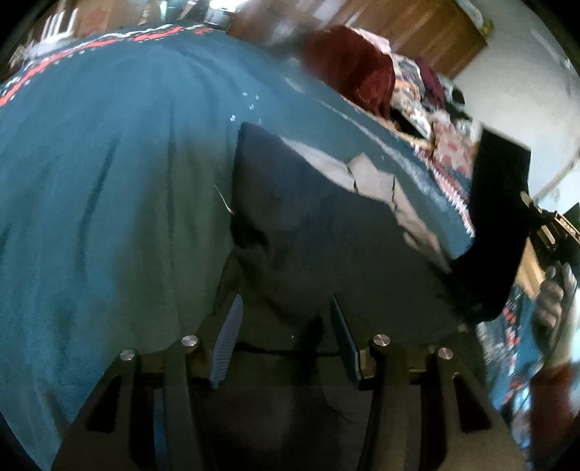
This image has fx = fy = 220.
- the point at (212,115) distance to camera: 20.5 centimeters.
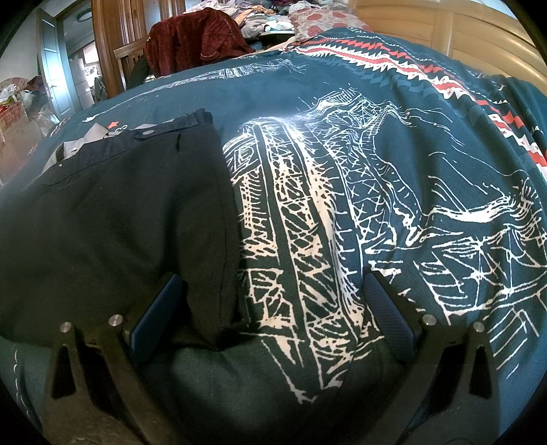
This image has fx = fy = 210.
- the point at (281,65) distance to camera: 44.4 centimeters.
